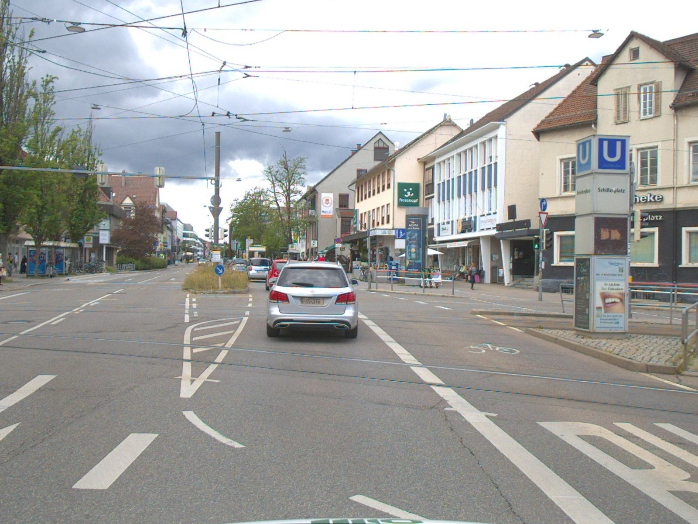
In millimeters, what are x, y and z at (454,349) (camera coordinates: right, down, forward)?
(1926, 1529, 12956)

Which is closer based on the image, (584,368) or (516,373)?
(516,373)

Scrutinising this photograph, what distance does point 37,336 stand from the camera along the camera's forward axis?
1439 cm

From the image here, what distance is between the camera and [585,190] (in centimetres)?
1410

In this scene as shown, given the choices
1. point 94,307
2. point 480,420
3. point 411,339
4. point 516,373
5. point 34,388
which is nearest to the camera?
point 480,420

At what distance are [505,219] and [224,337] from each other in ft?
112

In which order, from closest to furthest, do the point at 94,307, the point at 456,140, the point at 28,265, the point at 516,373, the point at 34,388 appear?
the point at 34,388 < the point at 516,373 < the point at 94,307 < the point at 456,140 < the point at 28,265

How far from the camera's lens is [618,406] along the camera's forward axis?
807 cm

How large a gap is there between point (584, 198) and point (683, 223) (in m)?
22.7

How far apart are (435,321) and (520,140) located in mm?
30323

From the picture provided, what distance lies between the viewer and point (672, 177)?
3428 centimetres

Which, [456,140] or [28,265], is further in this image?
[28,265]

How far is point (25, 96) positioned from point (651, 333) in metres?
40.4

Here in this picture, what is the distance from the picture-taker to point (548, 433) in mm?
6712

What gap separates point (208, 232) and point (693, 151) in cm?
2489

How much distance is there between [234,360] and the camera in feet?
36.9

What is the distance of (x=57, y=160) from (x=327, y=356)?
150 feet

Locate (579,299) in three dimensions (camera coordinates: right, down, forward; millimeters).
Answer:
(4642, 716, 14335)

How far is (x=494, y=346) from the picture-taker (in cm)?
1344

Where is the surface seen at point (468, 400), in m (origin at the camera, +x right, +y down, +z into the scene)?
(1.39, 1.54, 8.25)

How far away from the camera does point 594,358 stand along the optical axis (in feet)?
39.2

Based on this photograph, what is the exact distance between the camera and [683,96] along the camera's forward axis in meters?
34.0

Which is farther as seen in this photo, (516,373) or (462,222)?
(462,222)
